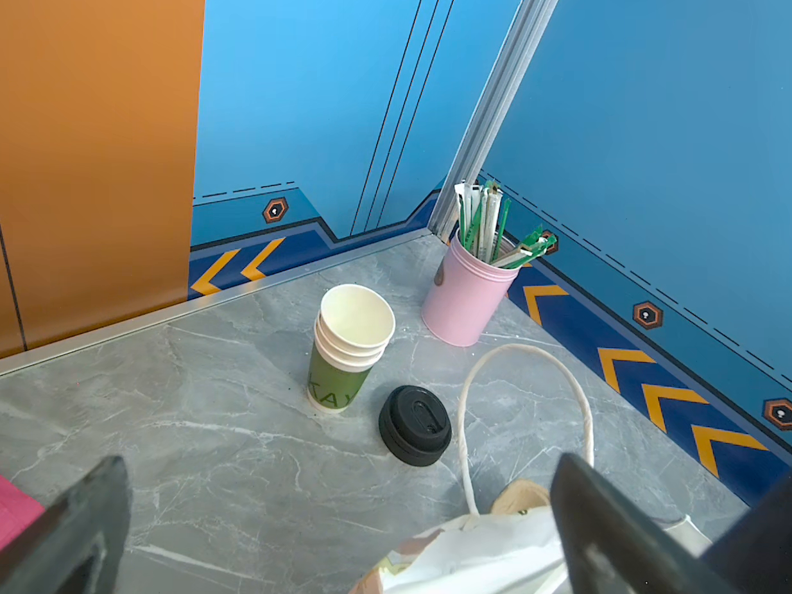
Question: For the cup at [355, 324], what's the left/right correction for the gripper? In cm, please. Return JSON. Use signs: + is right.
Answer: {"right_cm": 1.3}

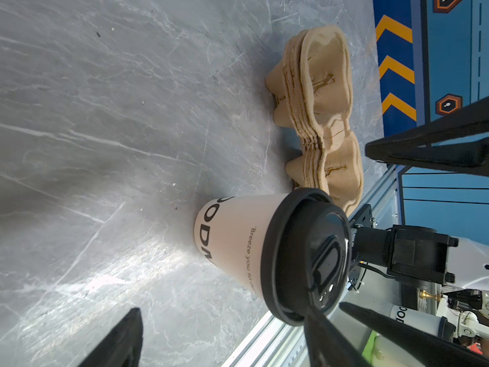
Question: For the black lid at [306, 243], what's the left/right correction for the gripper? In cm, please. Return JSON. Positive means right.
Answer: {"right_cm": 4.7}

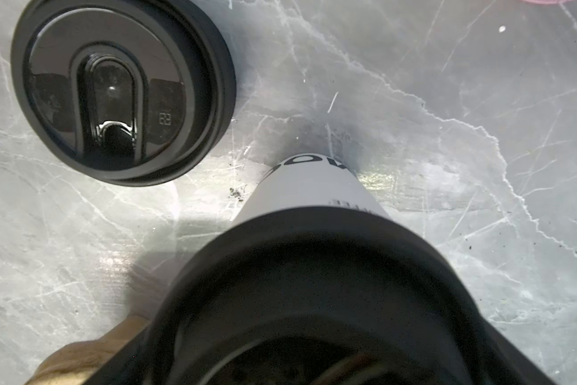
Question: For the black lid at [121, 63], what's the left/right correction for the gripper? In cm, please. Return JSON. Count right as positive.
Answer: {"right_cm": -8.3}

